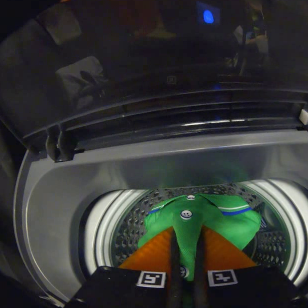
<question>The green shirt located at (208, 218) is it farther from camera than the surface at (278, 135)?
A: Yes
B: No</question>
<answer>A</answer>
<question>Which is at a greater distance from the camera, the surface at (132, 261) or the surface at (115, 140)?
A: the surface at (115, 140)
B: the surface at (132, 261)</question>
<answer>A</answer>
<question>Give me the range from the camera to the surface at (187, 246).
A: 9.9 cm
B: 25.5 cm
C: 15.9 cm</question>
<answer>A</answer>
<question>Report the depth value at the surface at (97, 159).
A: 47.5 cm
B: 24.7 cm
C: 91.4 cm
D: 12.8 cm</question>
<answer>D</answer>
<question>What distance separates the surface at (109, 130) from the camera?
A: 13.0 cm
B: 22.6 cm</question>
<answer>A</answer>
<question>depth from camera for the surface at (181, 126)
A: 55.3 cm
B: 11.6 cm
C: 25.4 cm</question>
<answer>B</answer>
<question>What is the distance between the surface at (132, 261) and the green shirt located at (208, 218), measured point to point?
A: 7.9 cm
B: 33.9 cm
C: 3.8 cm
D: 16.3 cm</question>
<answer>A</answer>
